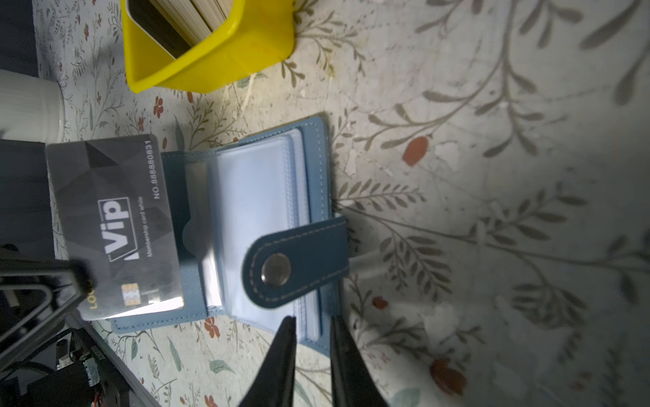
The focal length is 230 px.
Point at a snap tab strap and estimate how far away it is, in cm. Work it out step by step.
Pixel: (295, 261)
Edges: (288, 229), (304, 294)
Span in the image = sqrt((304 - 288)^2 + (294 - 229)^2) = 67 px
Real span ≈ 2.1 cm
Distance = focal length * real span / span in the image = 230 * 2.1 / 67 = 7.2 cm
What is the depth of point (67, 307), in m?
0.112
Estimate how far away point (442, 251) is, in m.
0.085
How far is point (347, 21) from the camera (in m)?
0.098
